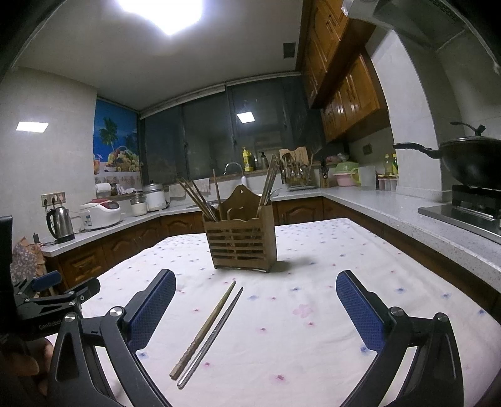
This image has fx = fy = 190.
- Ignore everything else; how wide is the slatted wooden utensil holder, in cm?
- 15.4 centimetres
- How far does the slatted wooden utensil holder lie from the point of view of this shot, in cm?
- 40.0 centimetres
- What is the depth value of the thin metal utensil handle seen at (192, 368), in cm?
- 15.6 centimetres
